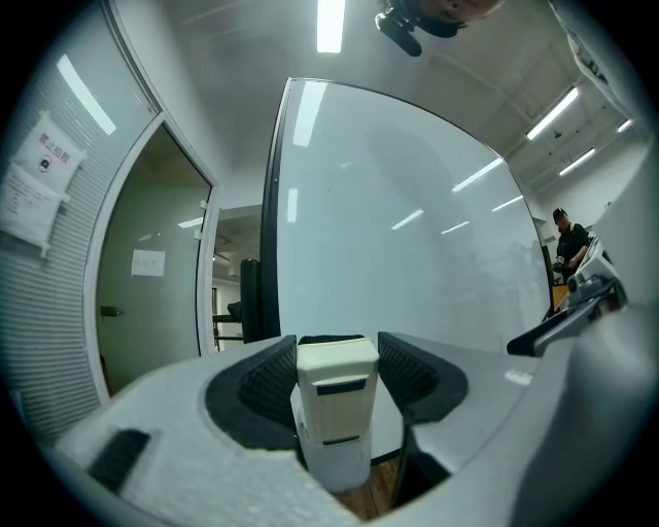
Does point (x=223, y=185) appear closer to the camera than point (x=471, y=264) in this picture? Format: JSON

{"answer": false}

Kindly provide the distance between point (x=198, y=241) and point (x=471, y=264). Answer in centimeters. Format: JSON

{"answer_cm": 182.0}

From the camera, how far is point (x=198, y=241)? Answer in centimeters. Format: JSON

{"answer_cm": 120.2}

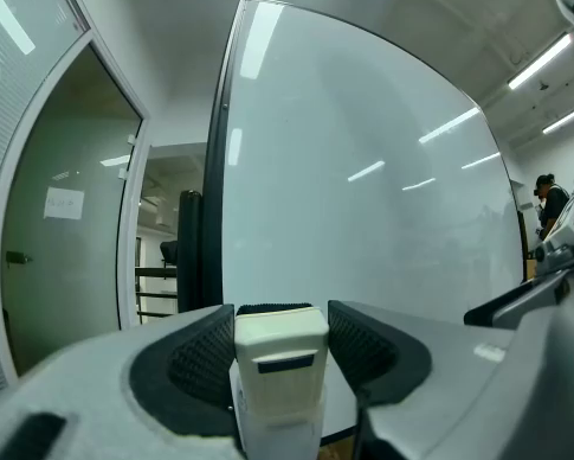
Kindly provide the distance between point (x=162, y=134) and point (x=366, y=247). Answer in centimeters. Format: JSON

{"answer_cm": 194.2}

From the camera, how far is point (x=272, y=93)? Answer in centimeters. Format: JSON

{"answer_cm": 20.2}

